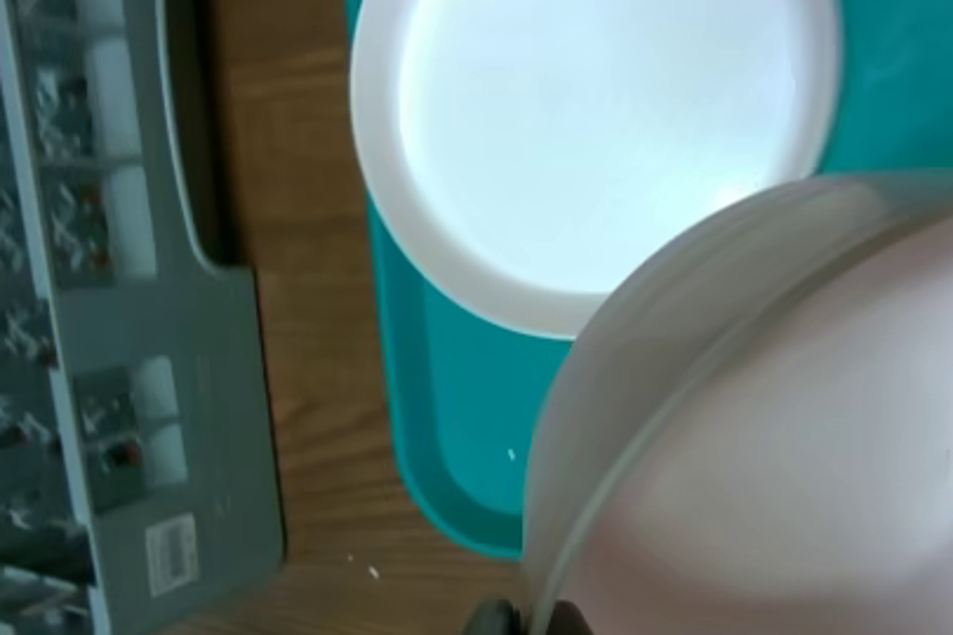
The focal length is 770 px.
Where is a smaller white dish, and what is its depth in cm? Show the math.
Location: (596, 78)
Opposite edges: (356, 139), (824, 139)
Span in the image = 824 − 356 = 468 px
Real span ≈ 18.4 cm
Distance from the camera = focal length × real span ÷ span in the image = 770 × 18.4 ÷ 468 = 30.3 cm
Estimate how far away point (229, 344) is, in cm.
37.6
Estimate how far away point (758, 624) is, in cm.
13.9
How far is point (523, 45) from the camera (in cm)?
30.0
